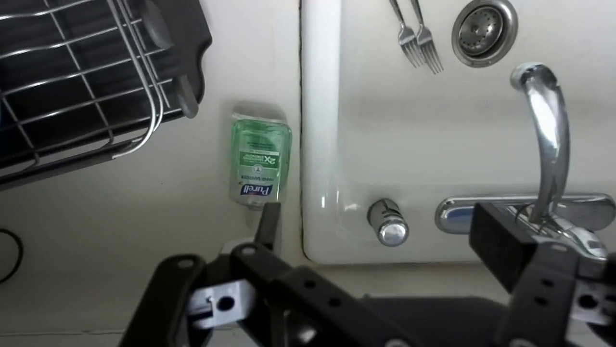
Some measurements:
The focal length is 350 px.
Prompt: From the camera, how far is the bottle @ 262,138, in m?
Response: About 0.412 metres from the camera.

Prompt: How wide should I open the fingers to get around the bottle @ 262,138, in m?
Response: Best guess: 0.069 metres.

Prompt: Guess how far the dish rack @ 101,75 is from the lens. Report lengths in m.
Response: 0.370 metres from the camera.

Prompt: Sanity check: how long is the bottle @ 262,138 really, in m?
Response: It comes to about 0.113 metres.

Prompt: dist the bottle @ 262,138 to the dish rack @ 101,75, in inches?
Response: Close to 7.0 inches.

